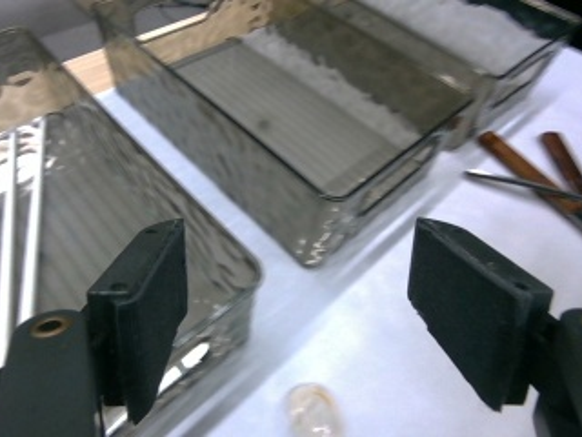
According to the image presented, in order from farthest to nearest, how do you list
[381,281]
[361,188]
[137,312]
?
[381,281] > [361,188] > [137,312]

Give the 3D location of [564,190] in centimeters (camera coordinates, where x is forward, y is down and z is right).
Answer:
(32.3, -2.2, 21.6)

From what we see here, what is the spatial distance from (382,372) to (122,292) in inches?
7.99

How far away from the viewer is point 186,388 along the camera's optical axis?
0.20 meters

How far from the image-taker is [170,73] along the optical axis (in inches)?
10.19

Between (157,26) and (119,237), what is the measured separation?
20.9cm

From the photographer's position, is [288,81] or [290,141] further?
[288,81]

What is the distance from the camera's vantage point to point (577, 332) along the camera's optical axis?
6.4 centimetres

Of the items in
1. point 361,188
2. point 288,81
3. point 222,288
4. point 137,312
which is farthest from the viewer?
point 288,81

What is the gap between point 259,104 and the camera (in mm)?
364

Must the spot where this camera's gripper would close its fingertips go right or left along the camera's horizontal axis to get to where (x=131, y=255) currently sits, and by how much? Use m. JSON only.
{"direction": "left", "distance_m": 0.036}

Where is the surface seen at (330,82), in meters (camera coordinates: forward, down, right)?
(0.365, -0.125, 0.035)

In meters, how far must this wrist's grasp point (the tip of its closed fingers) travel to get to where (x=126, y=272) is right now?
0.05

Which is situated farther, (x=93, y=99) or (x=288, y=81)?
(x=288, y=81)

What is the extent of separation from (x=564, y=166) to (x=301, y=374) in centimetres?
29.3

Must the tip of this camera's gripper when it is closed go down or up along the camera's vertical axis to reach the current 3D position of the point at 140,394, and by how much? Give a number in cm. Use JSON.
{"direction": "down", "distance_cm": 2.5}

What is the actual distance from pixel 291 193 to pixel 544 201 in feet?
0.76

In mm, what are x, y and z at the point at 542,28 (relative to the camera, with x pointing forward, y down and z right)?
(385, -180, 238)

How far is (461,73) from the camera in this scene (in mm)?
310

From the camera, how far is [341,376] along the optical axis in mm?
230

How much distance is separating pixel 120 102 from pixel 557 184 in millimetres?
387

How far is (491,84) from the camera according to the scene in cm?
30.1

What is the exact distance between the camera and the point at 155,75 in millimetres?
279

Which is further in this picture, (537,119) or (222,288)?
(537,119)

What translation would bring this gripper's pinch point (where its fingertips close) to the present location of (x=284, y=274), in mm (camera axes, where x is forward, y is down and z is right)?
(151, 30, -8)

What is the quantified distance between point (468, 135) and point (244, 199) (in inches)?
8.19

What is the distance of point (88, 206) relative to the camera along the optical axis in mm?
273
